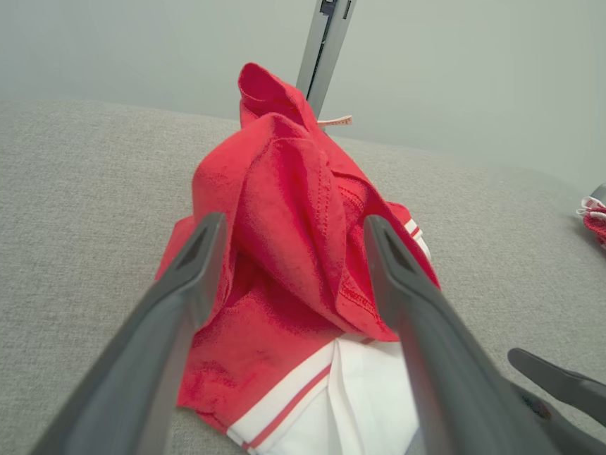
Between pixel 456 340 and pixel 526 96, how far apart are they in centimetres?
101.5

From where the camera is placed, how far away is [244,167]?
0.143 metres

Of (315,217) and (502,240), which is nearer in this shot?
(315,217)

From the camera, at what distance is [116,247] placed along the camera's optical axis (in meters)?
0.224

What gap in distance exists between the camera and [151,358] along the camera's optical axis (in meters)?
0.063

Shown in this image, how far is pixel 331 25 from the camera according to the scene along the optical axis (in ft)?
2.236

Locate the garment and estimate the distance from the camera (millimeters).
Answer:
(285,196), 167 millimeters

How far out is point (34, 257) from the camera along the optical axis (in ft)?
0.662

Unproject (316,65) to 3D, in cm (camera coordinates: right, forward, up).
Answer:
(3.0, 73.8, 35.8)

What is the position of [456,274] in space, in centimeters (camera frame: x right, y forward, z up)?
(13.0, 30.2, -3.9)

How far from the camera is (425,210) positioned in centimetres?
36.5

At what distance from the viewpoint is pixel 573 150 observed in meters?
0.996

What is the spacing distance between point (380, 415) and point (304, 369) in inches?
1.82

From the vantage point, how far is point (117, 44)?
2.043 feet

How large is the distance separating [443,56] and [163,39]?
0.602 metres

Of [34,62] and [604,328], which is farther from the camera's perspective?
[34,62]

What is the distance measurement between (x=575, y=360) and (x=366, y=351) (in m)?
0.185

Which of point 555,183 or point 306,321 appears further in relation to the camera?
point 555,183
